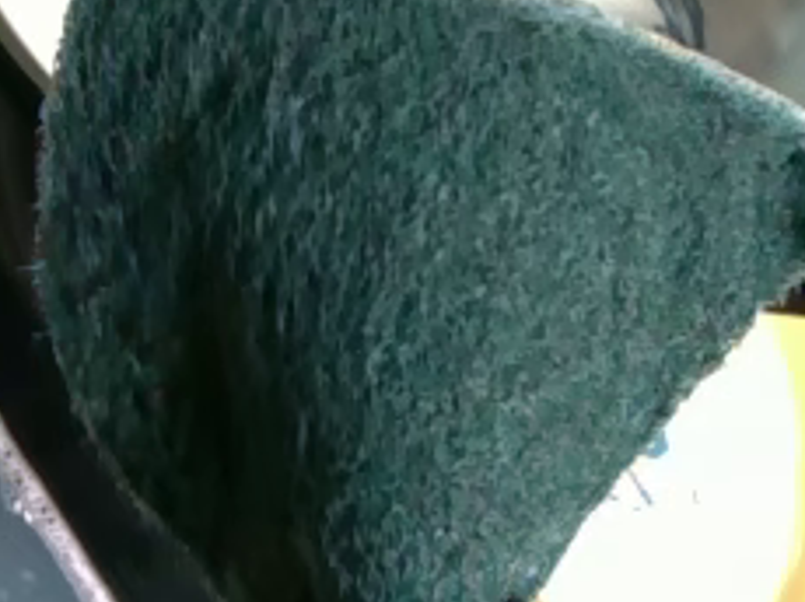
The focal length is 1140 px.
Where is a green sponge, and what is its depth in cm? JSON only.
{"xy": [432, 281], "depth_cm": 8.0}
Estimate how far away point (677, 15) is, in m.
0.43
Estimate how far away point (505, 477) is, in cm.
8.1
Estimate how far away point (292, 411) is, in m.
0.08
